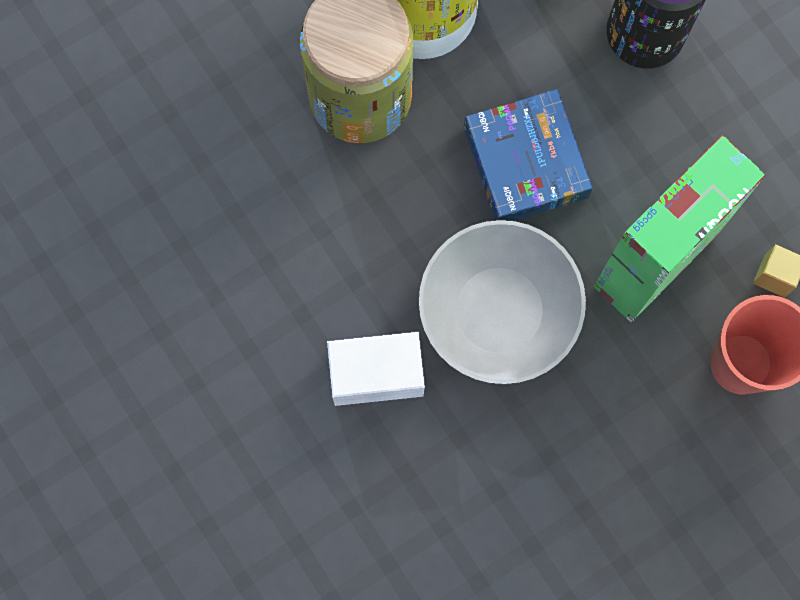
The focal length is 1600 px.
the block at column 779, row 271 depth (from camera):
1.2 m.
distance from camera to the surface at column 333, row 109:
1.2 m.
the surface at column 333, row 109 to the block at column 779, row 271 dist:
0.4 m.
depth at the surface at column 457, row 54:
1.3 m.
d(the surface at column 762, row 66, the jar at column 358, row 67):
0.3 m.
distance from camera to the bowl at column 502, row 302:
1.2 m.
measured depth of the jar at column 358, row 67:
1.1 m.
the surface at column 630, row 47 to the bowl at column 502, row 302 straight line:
0.2 m.
